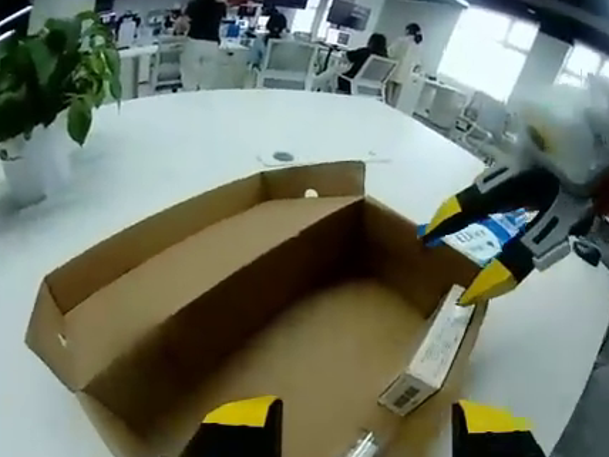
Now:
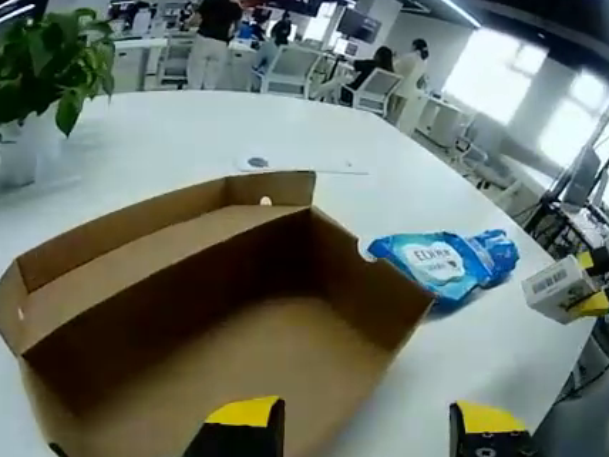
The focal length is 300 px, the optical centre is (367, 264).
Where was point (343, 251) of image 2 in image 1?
[402, 237]
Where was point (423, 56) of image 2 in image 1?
[417, 40]
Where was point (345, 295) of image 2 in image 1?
[403, 281]
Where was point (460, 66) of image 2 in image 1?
[452, 46]
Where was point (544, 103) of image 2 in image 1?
[540, 78]
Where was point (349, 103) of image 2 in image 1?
[348, 91]
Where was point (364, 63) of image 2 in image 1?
[359, 51]
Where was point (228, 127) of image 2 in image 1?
[243, 124]
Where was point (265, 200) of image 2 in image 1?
[310, 192]
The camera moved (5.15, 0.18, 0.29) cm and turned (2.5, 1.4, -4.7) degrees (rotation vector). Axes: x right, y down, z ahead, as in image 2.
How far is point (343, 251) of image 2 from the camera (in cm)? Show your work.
In image 1: (402, 237)
Lens distortion: small
Corrected for the turn = (402, 237) rotated by (-2.5, -1.4, 4.7) degrees = (396, 253)
Disparity in x = 396 - 343 = 53 px
Pixels from centre = 396 - 367 = 29 px
Depth = (focal length * move right - pixels from centre * move ahead) / disparity = (300 * 5.15 - 29 * 0.29) / 53 = (1545 - 8.41) / 53 = 1536.59 / 53 = 29.0 cm
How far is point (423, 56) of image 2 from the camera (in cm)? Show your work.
In image 1: (417, 40)
Lens distortion: too large to triangulate
Depth ≈ 275.1 cm
